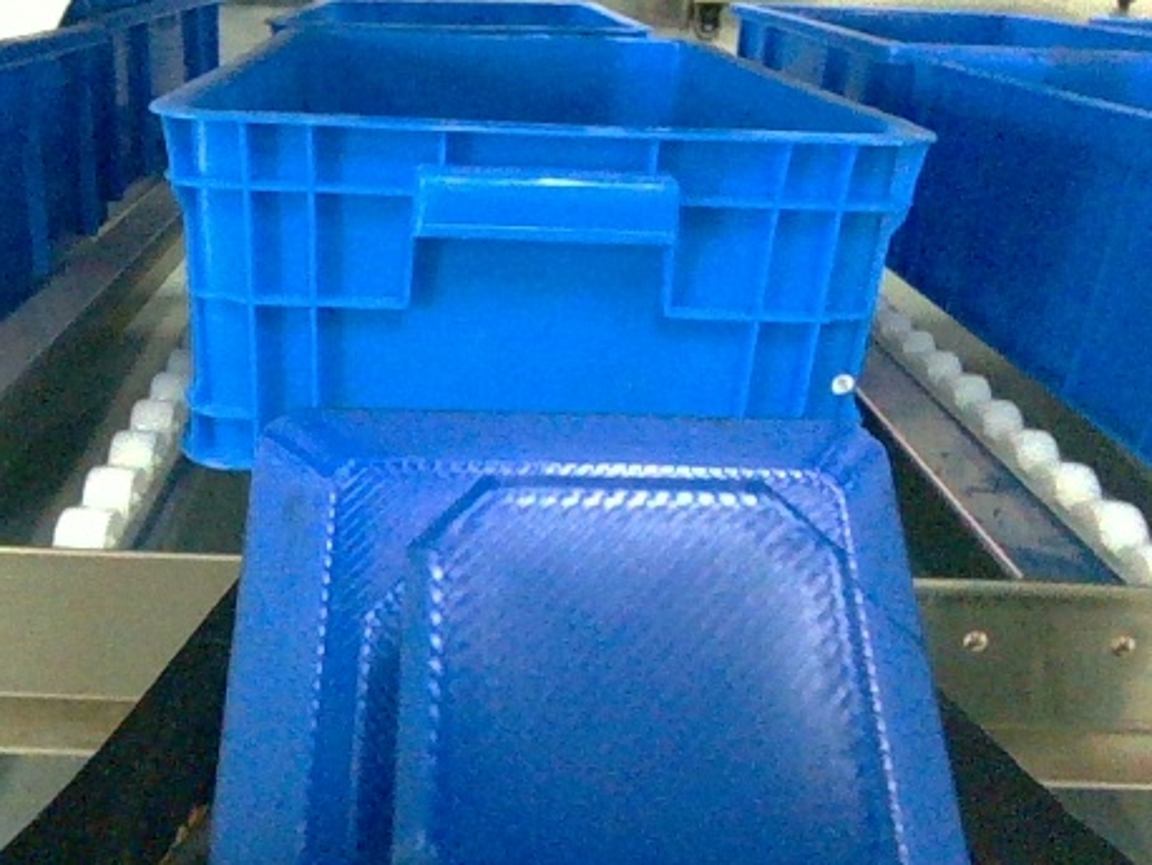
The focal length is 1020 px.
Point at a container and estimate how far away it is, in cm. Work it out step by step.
Pixel: (446, 220)
Opposite edges: (189, 255), (906, 196)
Span in pixels = √((906 - 189)² + (255 - 196)²) = 719 px
Physical span ≈ 29.8 cm
Distance = focal length · physical span / span in pixels = 1020 · 29.8 / 719 = 42.3 cm
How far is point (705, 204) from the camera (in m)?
0.409
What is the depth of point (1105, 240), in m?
0.535
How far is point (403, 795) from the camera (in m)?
0.060
